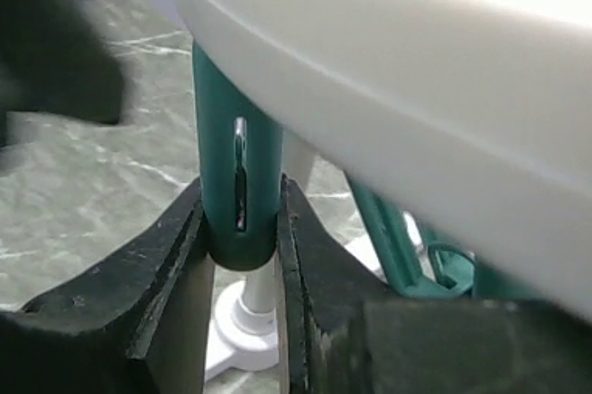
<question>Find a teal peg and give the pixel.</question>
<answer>236,169</answer>
